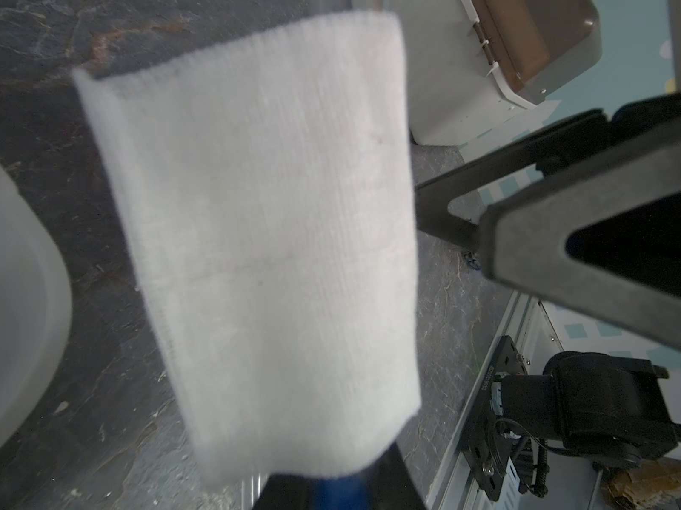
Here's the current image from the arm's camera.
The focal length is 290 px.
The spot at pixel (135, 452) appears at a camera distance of 141mm.
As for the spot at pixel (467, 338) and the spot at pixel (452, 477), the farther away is the spot at pixel (467, 338).
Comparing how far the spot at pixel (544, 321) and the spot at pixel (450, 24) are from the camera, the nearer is the spot at pixel (450, 24).
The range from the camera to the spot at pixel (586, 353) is 304mm.
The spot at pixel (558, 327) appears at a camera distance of 593mm.
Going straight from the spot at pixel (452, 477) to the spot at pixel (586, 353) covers 182mm.
